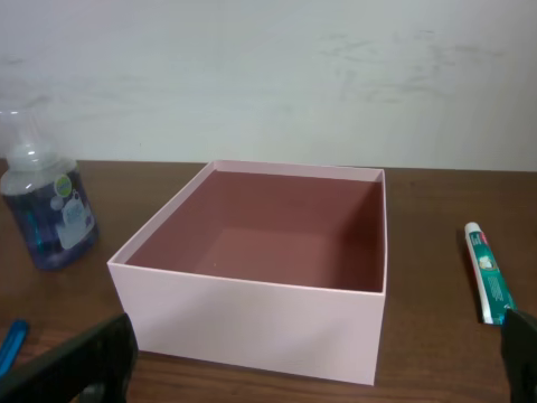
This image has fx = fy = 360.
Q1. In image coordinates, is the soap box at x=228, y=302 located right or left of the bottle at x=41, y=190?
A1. Right

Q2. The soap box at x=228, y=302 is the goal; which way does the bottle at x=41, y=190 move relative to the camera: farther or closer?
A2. Closer

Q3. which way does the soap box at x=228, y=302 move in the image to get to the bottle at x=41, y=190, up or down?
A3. Up

